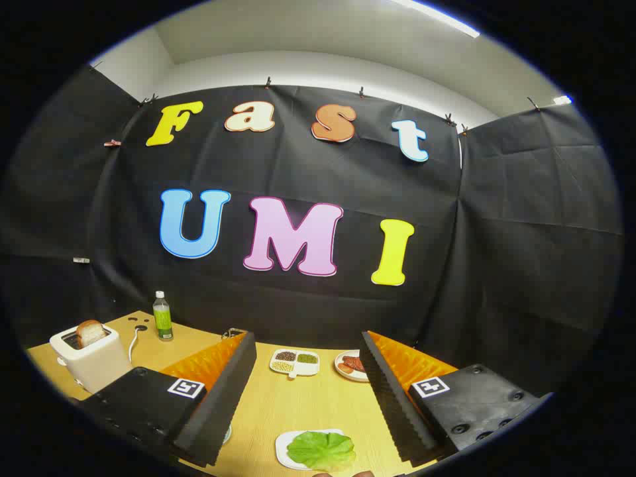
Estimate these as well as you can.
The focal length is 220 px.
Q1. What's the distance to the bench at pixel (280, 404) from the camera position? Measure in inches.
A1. 15.2 inches

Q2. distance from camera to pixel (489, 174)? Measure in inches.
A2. 31.8 inches

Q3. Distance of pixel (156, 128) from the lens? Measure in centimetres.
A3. 77.8 centimetres

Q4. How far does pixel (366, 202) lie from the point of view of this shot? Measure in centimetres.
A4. 87.2 centimetres

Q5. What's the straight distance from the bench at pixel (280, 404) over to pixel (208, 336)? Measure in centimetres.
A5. 46.2 centimetres

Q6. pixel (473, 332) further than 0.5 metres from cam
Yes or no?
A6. yes

